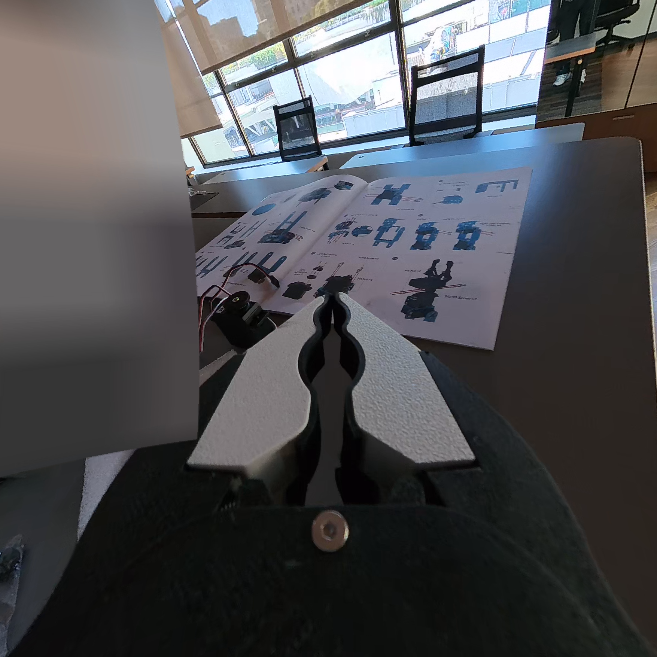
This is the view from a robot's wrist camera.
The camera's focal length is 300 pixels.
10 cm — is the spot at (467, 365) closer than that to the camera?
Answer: no
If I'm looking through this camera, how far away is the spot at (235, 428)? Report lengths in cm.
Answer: 7.3 cm
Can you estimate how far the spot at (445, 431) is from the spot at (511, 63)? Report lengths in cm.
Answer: 355.0 cm
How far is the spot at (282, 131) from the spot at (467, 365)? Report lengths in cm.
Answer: 309.8 cm
